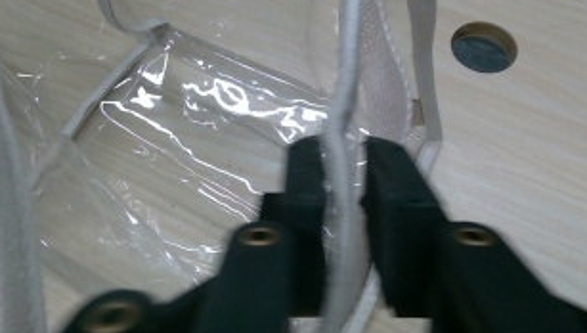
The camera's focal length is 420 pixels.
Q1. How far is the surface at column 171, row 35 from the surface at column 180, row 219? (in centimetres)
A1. 16.2cm

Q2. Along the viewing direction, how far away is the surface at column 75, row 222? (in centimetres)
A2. 29.0cm

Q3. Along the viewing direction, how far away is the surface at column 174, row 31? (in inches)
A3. 13.7in

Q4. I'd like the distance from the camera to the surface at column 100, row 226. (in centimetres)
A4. 28.7cm

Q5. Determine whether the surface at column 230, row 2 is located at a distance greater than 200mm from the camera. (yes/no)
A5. yes

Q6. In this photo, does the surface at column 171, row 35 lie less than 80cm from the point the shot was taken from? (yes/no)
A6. yes

